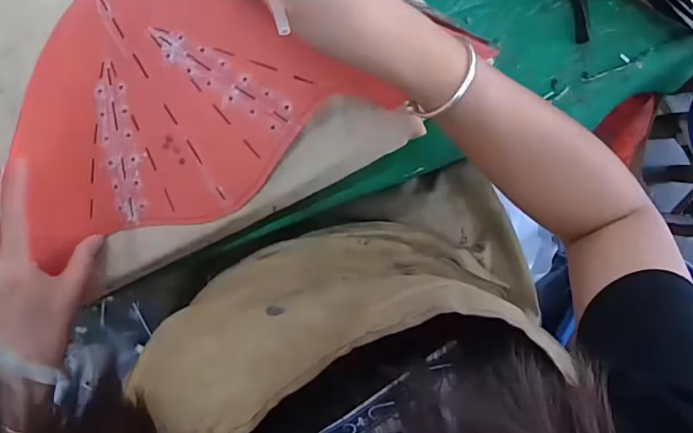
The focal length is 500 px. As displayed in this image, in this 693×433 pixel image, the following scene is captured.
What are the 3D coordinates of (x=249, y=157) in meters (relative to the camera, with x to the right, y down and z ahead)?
(-0.068, -0.040, 0.339)

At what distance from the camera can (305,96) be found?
1.083 ft

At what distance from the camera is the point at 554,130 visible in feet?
0.882

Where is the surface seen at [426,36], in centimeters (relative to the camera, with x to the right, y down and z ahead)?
(4.1, -9.2, 24.1)

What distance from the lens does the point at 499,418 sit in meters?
0.175

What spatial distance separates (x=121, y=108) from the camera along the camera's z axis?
31.0cm

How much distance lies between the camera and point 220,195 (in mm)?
345

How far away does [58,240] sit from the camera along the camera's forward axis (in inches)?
12.15

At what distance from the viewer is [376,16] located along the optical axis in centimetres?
23.1

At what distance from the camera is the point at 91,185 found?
0.322 m

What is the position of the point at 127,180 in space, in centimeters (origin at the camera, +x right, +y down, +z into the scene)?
(-15.6, -2.1, 33.0)

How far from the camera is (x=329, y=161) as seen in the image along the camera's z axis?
353mm
